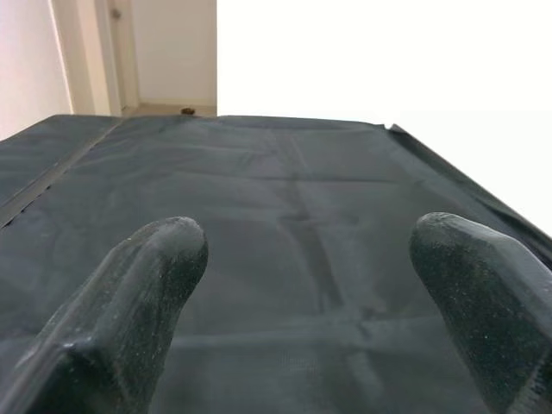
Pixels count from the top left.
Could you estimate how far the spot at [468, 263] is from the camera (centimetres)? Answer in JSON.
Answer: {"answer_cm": 7.6}
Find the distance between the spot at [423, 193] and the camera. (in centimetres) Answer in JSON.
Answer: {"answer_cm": 44.8}
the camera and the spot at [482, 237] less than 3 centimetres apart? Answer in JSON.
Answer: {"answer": false}
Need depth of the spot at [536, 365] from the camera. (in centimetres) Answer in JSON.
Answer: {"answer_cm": 5.9}
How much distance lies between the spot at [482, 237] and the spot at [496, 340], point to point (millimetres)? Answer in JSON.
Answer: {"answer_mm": 21}
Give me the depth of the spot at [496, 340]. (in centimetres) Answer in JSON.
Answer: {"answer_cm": 6.7}
